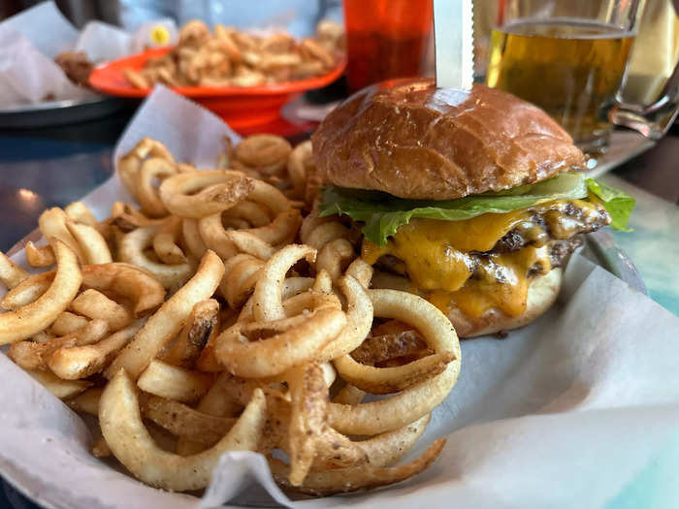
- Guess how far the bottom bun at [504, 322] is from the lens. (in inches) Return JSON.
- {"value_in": 13.8}
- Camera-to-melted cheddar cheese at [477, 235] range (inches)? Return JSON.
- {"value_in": 13.2}
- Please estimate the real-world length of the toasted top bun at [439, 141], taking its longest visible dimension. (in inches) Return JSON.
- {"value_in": 4.6}
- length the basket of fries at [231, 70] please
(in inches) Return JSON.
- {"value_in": 8.0}
